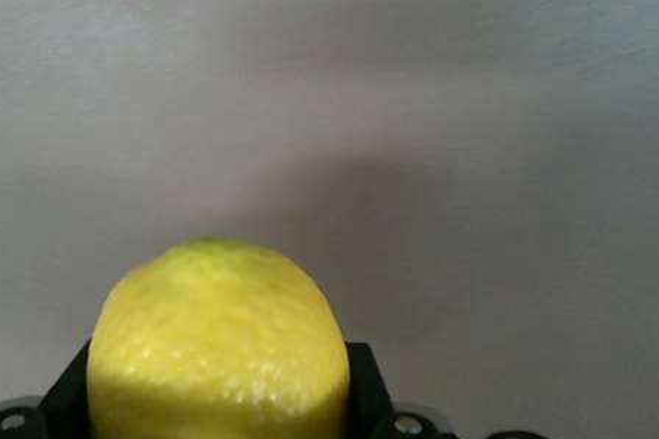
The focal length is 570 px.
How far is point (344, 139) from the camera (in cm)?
24.0
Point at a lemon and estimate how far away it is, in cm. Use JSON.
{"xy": [218, 375], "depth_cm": 10.8}
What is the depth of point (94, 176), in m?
0.24
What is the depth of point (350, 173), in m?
0.24
